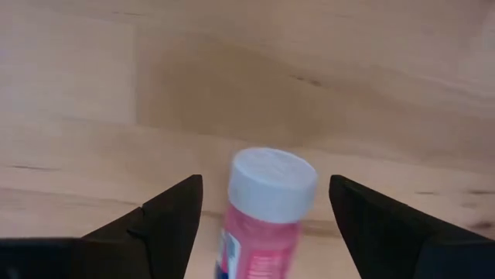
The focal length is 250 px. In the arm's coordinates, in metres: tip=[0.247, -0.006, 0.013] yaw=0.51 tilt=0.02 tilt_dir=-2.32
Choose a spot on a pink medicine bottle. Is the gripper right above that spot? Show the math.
Pink medicine bottle: pixel (267, 225)
Going straight down, the gripper lands at: (269, 183)
Gap right in the picture ≈ -0.002 m
Gap up in the picture ≈ -0.002 m
Picture right, in the arm's axes = (cos(yaw), sin(yaw)) = (cos(0.51), sin(0.51)) = (0.873, 0.488)
Picture up, in the arm's axes = (-sin(yaw), cos(yaw)) = (-0.488, 0.873)
Move = gap right × picture right + gap up × picture up = -0.002 × (0.873, 0.488) + (-0.002) × (-0.488, 0.873) = (-0.001, -0.003) m
Goal = tip + move = (0.247, -0.006) + (-0.001, -0.003) = (0.246, -0.009) m
Length of the move = √((-0.001)² + (-0.003)²) = 0.003 m
Lined up (within 0.02 m)? 0.003 < 0.02, so yes
